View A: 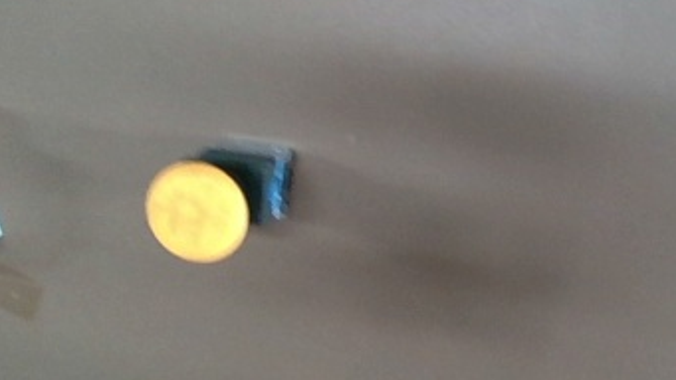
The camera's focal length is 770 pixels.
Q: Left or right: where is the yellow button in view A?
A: left
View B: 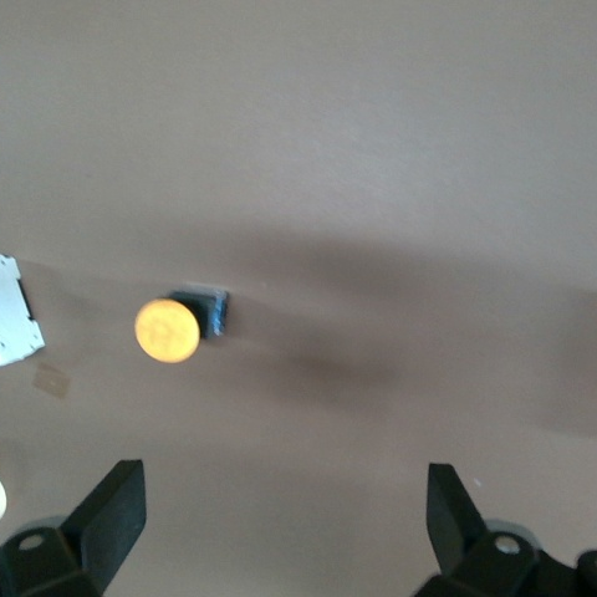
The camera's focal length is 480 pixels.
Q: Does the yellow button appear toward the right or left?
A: left
